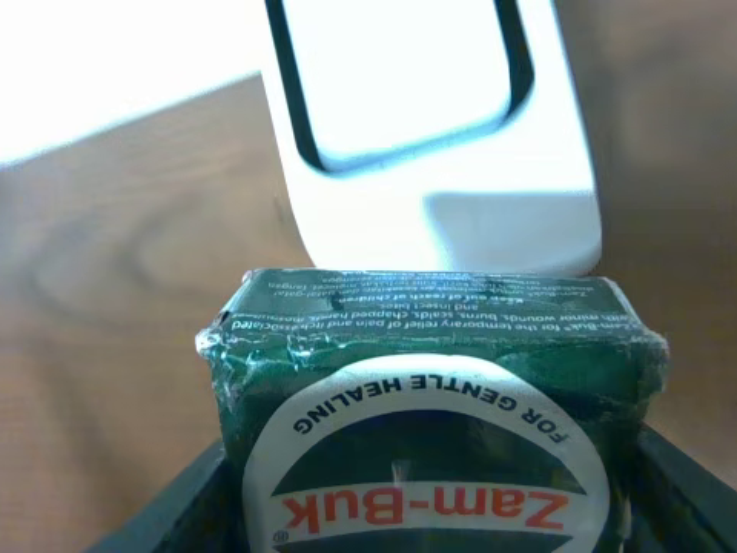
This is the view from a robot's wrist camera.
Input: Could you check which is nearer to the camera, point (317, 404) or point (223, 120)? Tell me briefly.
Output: Closer: point (317, 404)
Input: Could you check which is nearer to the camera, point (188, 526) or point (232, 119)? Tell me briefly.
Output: Closer: point (188, 526)
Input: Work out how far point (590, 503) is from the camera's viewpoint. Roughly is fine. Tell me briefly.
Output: Maybe 7 cm.
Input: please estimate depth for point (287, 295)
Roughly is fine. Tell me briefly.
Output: It's roughly 8 cm from the lens.
